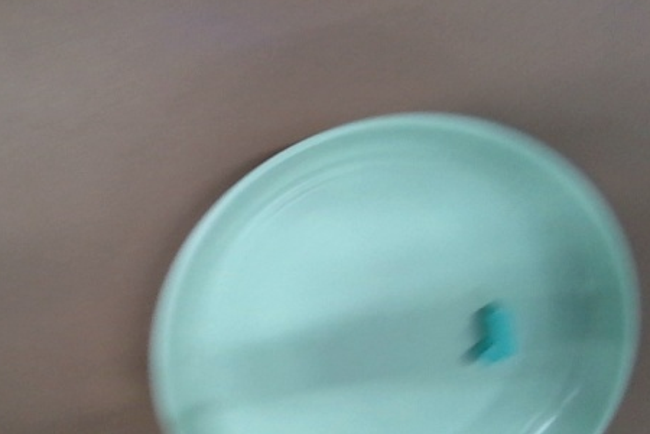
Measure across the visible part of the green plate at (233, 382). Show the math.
Physical span ≈ 19.9 cm
Edges: (150, 356), (637, 313)
Apparent span = √((637 - 150)² + (356 - 313)²) = 489 px
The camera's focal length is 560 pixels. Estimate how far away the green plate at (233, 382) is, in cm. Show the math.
Distance = focal length · physical span / apparent span = 560 · 19.9 / 489 = 22.8 cm
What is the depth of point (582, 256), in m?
0.228
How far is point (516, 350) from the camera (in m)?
0.253
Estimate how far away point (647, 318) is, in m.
0.256
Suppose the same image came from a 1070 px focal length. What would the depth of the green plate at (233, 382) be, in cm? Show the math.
Distance = focal length · physical span / apparent span = 1070 · 19.9 / 489 = 43.5 cm
